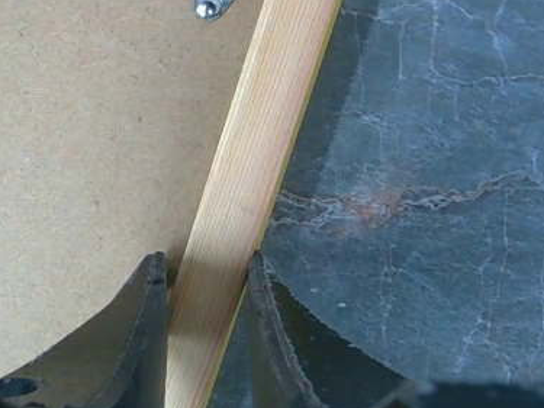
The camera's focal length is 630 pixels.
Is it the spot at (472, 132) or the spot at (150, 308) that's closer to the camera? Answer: the spot at (150, 308)
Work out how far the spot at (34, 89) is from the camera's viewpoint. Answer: 6.3 inches
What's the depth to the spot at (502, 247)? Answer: 6.1 inches
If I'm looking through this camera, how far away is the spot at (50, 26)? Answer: 6.2 inches
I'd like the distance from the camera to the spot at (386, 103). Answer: 6.1 inches
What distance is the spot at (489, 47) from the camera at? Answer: 5.9 inches
